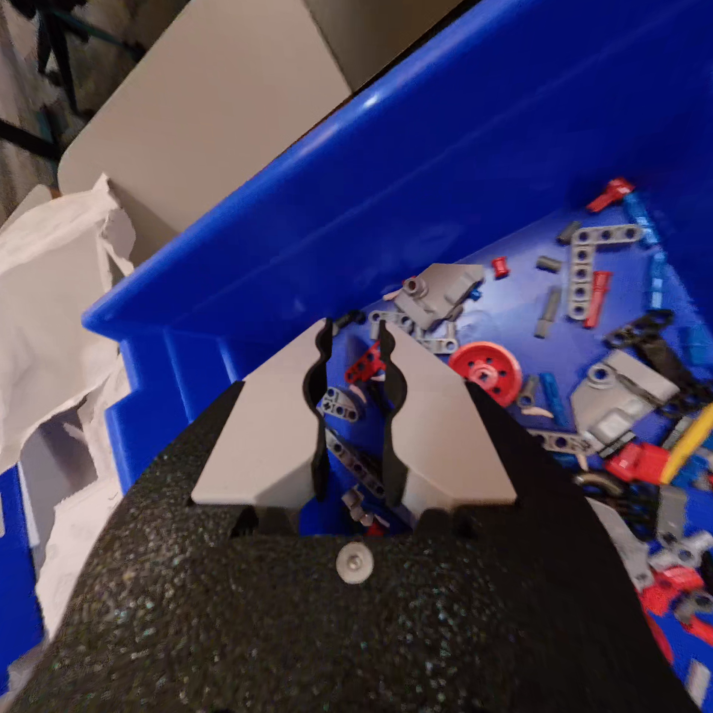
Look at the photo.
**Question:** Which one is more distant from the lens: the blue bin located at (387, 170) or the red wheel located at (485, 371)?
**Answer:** That would be the red wheel.

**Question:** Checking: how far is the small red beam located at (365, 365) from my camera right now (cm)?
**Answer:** Roughly 16.9 cm from the viewpoint.

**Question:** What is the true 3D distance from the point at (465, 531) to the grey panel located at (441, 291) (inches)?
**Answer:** approx 4.4 in

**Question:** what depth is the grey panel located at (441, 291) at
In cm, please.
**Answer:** Roughly 15.0 cm.

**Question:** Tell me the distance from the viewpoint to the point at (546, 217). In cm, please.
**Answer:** Close to 13.9 cm.

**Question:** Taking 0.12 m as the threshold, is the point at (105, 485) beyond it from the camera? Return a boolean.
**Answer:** true

